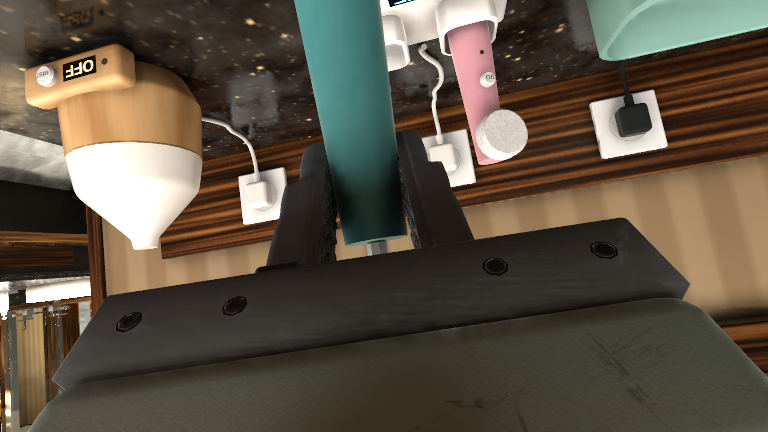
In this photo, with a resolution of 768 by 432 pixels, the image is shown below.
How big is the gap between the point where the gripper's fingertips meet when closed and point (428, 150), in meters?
0.43

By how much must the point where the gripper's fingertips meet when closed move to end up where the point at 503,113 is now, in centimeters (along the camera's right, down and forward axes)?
(10.3, -5.7, 14.0)

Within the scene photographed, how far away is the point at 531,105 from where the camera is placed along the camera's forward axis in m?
0.57

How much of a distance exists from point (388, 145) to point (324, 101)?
2.9 cm

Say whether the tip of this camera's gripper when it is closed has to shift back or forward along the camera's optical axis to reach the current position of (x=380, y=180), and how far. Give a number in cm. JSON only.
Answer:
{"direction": "back", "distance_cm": 2.8}

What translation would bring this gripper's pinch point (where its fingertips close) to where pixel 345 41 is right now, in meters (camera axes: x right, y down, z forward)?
(-0.006, -0.038, -0.026)

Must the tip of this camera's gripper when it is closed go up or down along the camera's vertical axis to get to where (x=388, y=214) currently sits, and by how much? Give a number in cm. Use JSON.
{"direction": "down", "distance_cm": 2.4}

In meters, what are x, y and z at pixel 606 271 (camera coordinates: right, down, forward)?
(0.040, 0.010, 0.068)

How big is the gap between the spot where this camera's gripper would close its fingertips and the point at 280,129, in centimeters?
45.8

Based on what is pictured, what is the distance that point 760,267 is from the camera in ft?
1.68

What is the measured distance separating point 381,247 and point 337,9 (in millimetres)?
88

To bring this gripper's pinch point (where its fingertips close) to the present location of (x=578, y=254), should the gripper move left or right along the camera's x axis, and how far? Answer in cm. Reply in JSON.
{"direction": "right", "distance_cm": 4.5}

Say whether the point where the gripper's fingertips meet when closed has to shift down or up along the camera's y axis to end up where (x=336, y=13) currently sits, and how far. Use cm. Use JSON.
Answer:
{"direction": "up", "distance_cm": 4.8}

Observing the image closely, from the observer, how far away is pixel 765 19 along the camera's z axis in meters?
0.33

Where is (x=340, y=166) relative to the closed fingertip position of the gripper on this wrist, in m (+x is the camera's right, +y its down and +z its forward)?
(-0.007, 0.007, -0.026)

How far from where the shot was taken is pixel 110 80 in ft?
1.05

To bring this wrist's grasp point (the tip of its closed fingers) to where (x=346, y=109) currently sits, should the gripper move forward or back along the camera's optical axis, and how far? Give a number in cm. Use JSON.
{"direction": "back", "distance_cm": 2.7}

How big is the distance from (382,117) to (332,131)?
1.9cm

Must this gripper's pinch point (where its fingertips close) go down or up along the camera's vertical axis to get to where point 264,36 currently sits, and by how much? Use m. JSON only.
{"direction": "up", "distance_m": 0.143}

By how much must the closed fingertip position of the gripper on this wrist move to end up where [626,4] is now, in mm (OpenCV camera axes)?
(187, -131, 117)
